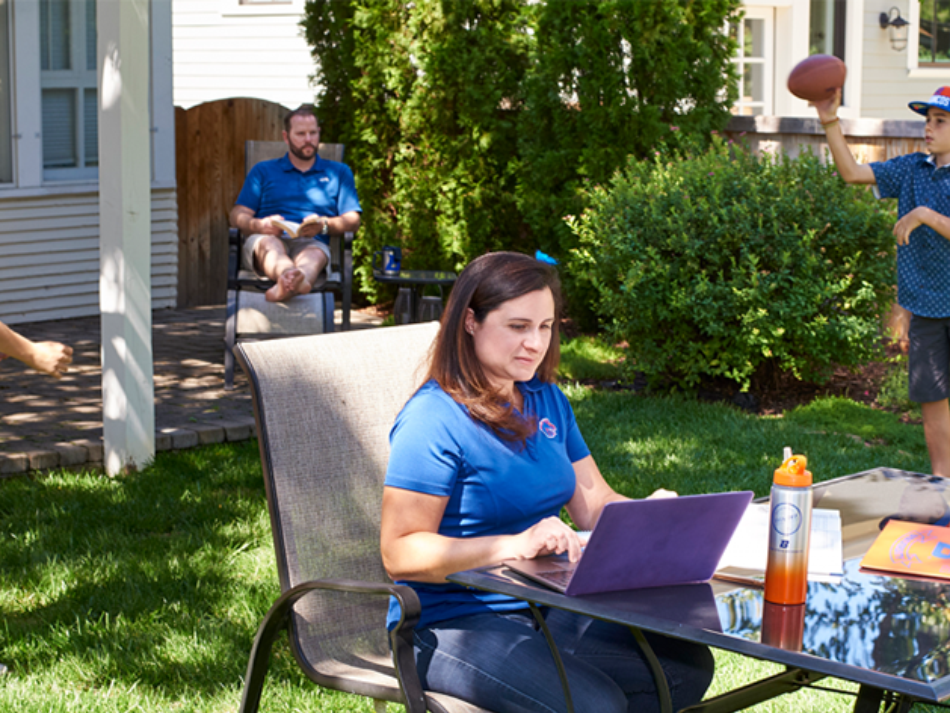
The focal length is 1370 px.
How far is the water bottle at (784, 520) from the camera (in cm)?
239.3
